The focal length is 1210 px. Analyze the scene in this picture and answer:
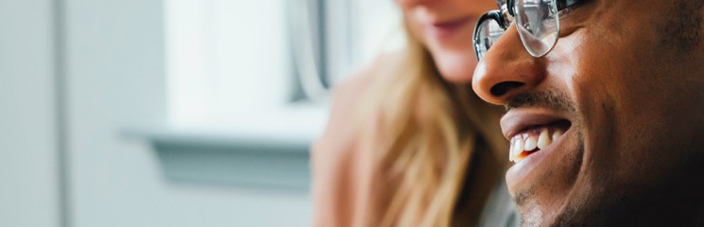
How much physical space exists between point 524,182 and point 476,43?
193mm

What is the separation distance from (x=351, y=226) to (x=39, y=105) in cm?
73

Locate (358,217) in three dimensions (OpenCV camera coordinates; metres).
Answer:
(0.01, 0.14, 1.58)

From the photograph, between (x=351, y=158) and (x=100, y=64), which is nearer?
(x=351, y=158)

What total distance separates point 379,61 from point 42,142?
71 cm

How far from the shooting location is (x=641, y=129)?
2.44 feet

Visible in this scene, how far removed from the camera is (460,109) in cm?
155

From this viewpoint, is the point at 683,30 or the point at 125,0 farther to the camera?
the point at 125,0

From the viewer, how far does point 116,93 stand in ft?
6.64

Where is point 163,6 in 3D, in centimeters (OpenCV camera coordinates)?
(-30, -17, 195)

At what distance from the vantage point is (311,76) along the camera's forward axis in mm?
2180

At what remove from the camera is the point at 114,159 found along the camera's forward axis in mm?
2065

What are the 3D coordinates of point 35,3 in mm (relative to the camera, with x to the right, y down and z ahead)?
(-530, -185, 2039)

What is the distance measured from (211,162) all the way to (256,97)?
20cm

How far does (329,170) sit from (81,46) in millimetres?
611

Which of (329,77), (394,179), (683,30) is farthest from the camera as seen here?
(329,77)

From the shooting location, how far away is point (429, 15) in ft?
4.61

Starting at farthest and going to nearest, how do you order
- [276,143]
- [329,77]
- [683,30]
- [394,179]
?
[329,77]
[276,143]
[394,179]
[683,30]

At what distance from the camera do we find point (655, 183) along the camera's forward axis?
0.75 meters

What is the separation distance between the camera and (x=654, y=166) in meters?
0.75

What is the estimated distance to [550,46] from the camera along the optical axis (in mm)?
777

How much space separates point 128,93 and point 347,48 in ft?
1.38
